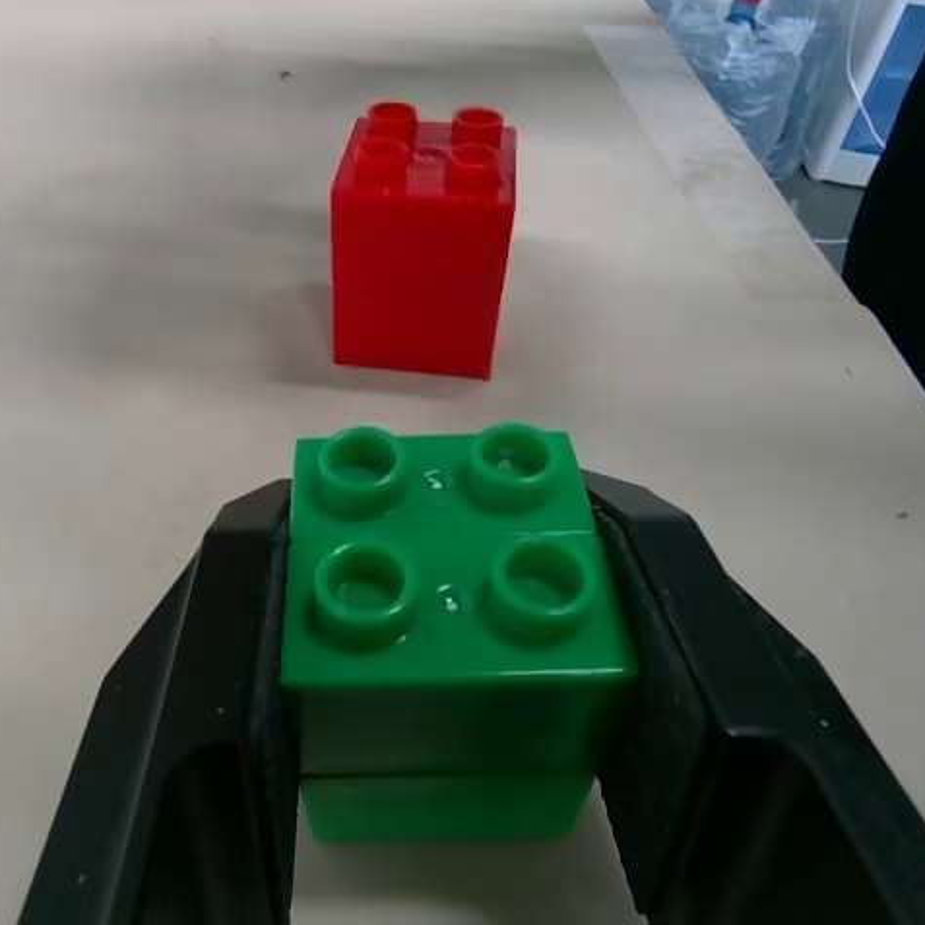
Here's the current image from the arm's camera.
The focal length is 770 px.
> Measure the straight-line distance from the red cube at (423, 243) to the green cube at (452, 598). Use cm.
7.9 cm
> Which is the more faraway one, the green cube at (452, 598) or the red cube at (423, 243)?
the red cube
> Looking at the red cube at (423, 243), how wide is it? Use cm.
3.1 cm
